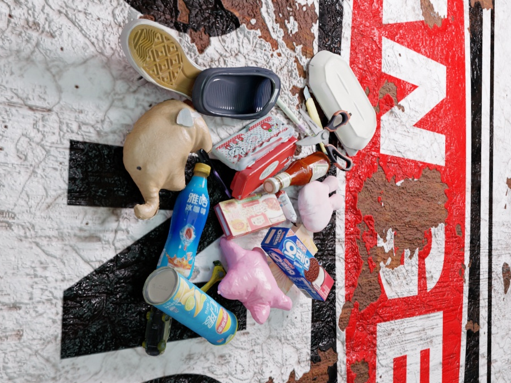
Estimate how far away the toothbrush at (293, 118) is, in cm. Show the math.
Opposite edges: (276, 100), (309, 135)
True size parallel to the image plane ≈ 11.0 cm
Apparent size = √((309 - 276)² + (135 - 100)²) = 48 px
Focal length ≈ 520 px
Depth = focal length × true size / apparent size = 520 × 11.0 / 48 = 119.2 cm
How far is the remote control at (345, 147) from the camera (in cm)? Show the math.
Opposite edges: (336, 117), (353, 156)
True size parallel to the image plane ≈ 10.8 cm
Apparent size = √((353 - 336)² + (156 - 117)²) = 43 px
Depth = focal length × true size / apparent size = 520 × 10.8 / 43 = 130.6 cm
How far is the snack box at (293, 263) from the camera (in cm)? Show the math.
Opposite edges: (268, 229), (328, 293)
True size parallel to the image plane ≈ 19.2 cm
Apparent size = √((328 - 268)² + (293 - 229)²) = 88 px
Depth = focal length × true size / apparent size = 520 × 19.2 / 88 = 113.5 cm
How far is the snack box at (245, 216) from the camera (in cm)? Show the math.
Opposite edges: (219, 222), (280, 203)
True size parallel to the image plane ≈ 13.2 cm
Apparent size = √((280 - 219)² + (222 - 203)²) = 64 px
Depth = focal length × true size / apparent size = 520 × 13.2 / 64 = 107.2 cm
